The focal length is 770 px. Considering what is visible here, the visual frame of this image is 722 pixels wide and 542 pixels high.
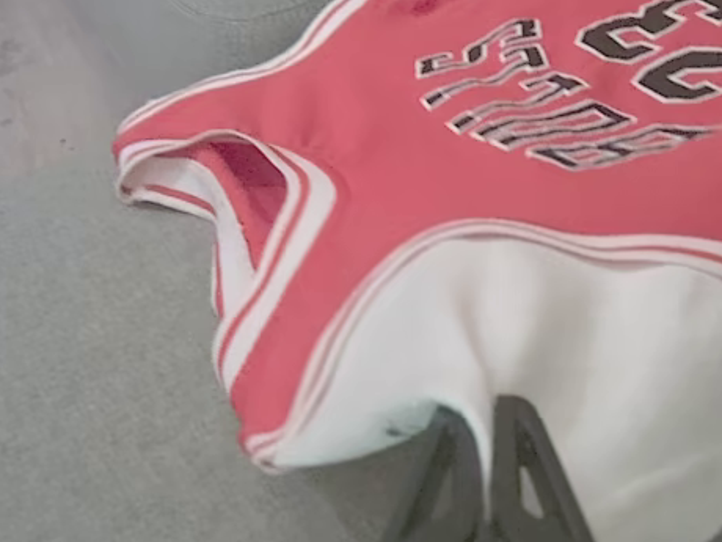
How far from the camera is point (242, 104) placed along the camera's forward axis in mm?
383

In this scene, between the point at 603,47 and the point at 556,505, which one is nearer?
the point at 556,505

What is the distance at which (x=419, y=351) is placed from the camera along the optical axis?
0.139 metres

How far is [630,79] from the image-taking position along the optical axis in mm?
317

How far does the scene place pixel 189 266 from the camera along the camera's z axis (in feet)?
1.025

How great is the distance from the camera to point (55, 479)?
0.831ft

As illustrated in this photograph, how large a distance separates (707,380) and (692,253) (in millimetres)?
47

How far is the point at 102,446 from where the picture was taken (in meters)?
0.257

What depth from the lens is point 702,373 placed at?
0.149 m

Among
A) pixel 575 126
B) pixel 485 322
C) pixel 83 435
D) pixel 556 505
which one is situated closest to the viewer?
pixel 556 505

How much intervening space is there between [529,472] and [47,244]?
1.017 ft

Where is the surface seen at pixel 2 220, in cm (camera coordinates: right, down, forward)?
(-16.5, -2.2, 39.0)

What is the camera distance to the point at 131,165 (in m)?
0.355

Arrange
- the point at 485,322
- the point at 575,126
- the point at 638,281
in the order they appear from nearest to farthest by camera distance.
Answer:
the point at 485,322, the point at 638,281, the point at 575,126

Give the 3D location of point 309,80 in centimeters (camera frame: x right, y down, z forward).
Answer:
(-2.3, -9.0, 39.0)

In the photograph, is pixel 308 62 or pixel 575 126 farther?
pixel 308 62

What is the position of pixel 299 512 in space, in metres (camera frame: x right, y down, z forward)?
(-0.018, 0.070, 0.220)

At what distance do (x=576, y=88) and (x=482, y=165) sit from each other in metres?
0.071

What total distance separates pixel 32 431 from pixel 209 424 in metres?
0.065

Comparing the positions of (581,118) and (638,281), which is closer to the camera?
(638,281)

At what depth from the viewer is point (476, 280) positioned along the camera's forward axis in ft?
0.493

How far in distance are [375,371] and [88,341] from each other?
0.182 m

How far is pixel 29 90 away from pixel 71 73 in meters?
0.071
